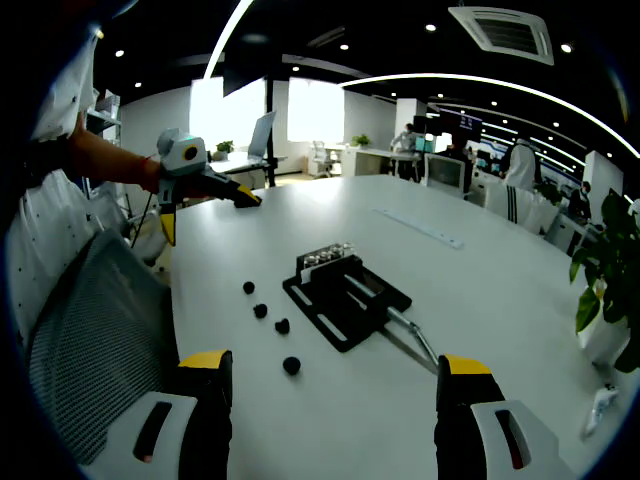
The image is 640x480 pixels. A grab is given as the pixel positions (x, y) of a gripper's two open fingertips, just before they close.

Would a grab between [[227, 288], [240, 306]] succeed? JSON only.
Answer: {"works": false, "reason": "misses"}

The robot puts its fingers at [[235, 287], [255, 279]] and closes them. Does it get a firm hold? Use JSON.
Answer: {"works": false, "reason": "misses"}

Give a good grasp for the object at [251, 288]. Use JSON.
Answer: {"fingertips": [[242, 281], [257, 298]]}

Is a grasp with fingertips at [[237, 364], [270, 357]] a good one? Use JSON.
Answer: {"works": false, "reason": "misses"}

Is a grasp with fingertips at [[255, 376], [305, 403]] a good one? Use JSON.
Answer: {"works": false, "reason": "misses"}

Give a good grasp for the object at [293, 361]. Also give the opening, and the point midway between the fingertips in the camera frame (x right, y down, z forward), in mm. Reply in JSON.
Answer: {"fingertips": [[274, 371], [310, 365]], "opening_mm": 40, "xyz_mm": [-40, 120, 203]}

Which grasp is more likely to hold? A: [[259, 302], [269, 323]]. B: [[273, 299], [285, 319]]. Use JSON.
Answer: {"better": "A", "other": "misses"}

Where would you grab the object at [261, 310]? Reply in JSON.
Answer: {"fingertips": [[257, 303], [266, 323]]}

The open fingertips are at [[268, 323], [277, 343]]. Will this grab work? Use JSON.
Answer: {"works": false, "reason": "slips"}

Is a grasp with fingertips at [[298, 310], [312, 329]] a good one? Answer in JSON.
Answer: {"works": false, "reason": "misses"}

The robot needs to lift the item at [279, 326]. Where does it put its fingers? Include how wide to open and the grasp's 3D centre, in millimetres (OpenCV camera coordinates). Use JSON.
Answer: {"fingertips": [[278, 319], [289, 338]], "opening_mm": 35, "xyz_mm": [-58, 90, 249]}

